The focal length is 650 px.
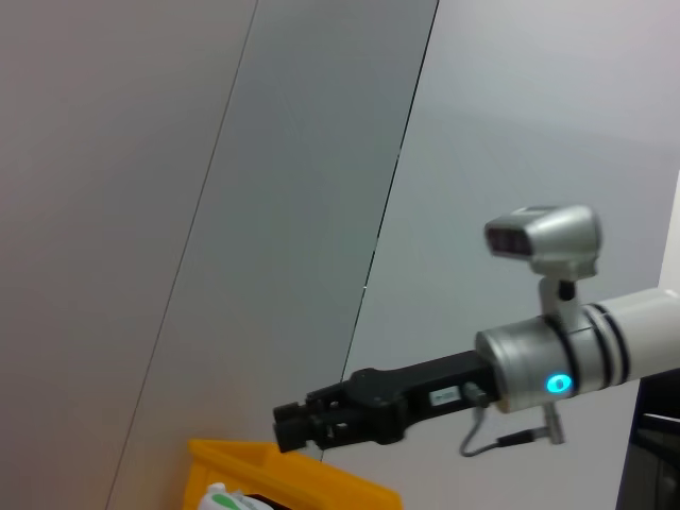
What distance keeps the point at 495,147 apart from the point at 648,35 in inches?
10.23

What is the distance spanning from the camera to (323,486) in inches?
28.33

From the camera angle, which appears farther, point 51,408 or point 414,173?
point 414,173

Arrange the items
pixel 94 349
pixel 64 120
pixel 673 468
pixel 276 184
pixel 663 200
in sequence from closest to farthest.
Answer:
pixel 64 120 → pixel 94 349 → pixel 276 184 → pixel 663 200 → pixel 673 468

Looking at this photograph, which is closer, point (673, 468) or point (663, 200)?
point (663, 200)

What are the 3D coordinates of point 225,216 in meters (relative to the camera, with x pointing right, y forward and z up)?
(-0.116, 0.701, 0.045)

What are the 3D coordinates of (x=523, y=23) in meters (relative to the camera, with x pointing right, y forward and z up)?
(0.292, 1.002, 0.359)

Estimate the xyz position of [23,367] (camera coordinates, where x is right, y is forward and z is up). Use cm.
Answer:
(-24.7, 52.3, -8.8)

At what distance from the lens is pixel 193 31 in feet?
2.043

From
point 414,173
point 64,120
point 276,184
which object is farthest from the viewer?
point 414,173

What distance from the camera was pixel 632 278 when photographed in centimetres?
88.0

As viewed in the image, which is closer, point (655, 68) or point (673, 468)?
point (655, 68)

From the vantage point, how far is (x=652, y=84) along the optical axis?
36.25 inches

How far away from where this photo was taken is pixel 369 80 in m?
0.916

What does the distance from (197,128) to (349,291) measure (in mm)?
400

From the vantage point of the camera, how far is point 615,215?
2.962 feet

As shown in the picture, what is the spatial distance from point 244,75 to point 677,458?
1675 mm

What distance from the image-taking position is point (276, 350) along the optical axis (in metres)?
0.824

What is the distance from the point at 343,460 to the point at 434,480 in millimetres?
135

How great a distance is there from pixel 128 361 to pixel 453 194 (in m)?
0.564

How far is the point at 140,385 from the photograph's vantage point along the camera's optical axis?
24.94 inches

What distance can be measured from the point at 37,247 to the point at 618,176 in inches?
29.64

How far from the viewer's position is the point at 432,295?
0.967m
